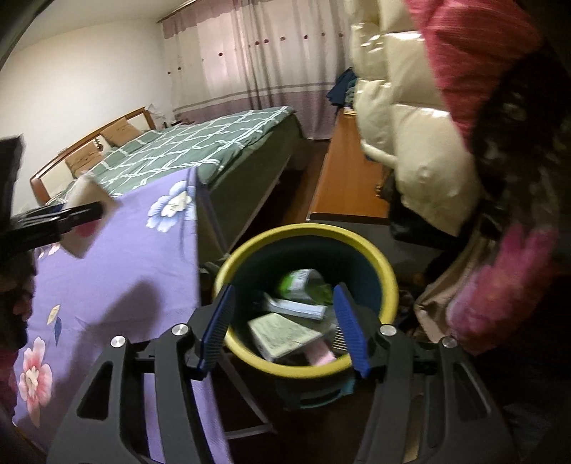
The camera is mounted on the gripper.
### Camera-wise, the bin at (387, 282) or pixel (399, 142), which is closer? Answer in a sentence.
Comparing how far the bin at (387, 282) and pixel (399, 142) are from the camera, the nearer is pixel (399, 142).

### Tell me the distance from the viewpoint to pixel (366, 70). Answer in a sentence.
Seen from the camera, pixel (366, 70) lies at a depth of 233 mm.

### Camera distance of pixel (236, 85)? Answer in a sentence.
The z-distance from the camera to pixel (236, 85) is 2466 mm.

